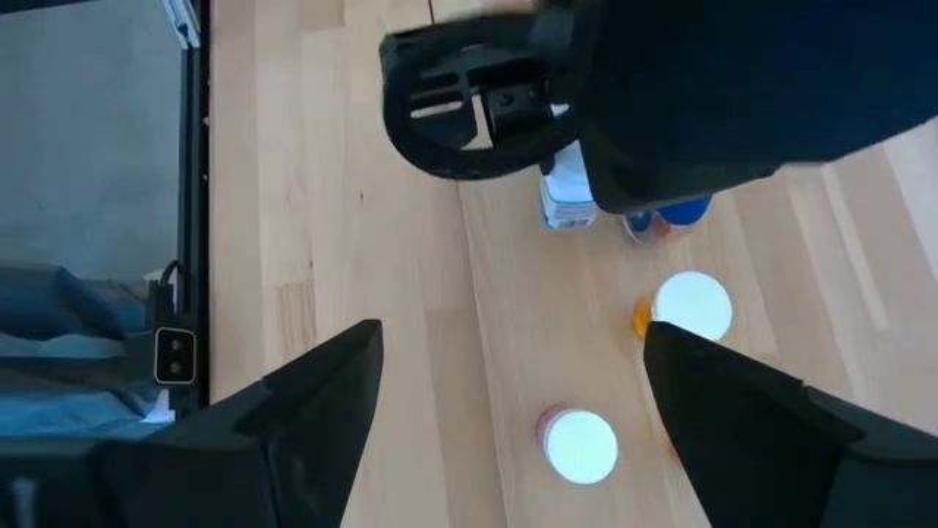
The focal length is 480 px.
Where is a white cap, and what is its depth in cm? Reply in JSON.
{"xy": [581, 446], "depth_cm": 26.2}
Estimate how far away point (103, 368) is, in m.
0.39
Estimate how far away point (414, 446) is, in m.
0.38
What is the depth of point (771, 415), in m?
0.07
